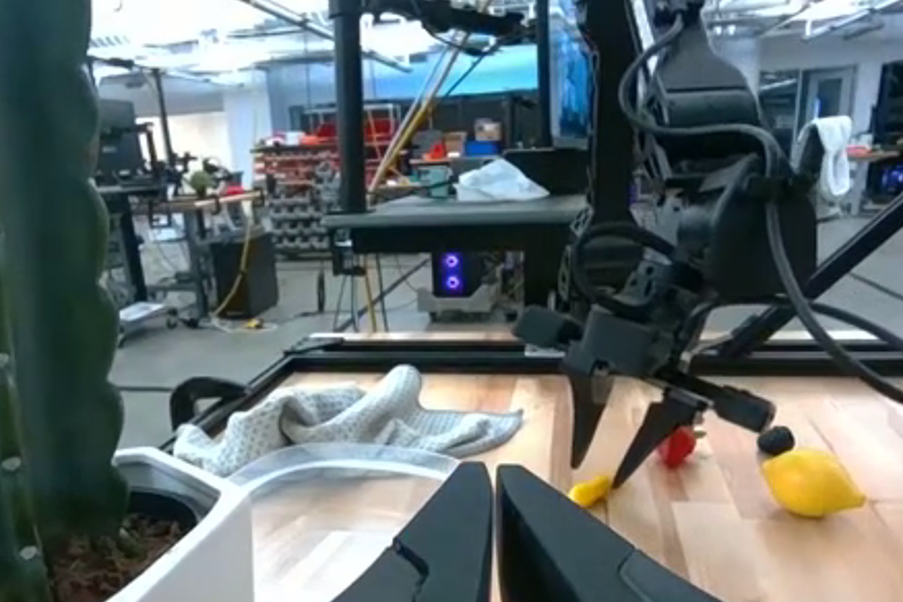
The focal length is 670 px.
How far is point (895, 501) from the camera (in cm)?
49.5
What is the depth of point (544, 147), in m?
1.48
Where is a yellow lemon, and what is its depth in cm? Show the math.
Position in the image: (808, 480)
Endpoints: (801, 449), (824, 516)
Size in the image = sqrt((824 - 801)^2 + (516 - 449)^2) = 71 px
Physical size: about 4.8 cm
Depth = focal length * physical size / size in the image = 670 * 4.8 / 71 = 45.3 cm
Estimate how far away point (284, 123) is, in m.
4.94
